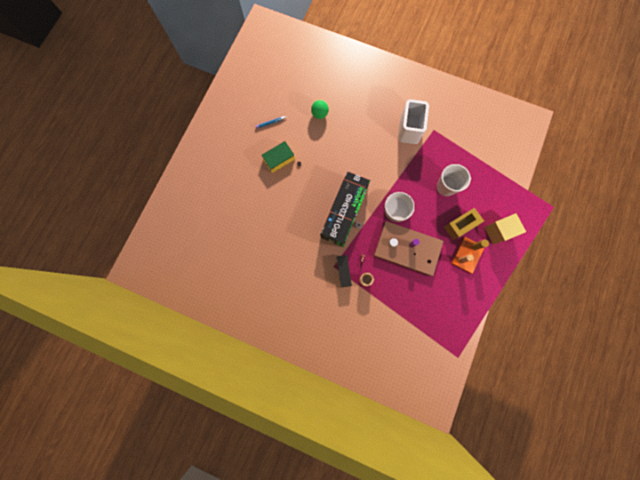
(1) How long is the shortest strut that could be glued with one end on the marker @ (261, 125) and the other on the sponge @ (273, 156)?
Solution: 8 centimetres
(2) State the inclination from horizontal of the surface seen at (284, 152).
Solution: 0°
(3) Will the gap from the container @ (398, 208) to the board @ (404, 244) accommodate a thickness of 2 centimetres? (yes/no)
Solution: no
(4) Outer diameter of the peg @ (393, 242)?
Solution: 2 centimetres
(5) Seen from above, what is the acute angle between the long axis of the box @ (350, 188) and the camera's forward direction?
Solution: 25°
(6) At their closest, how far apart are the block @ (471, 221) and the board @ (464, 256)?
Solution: 1 centimetre
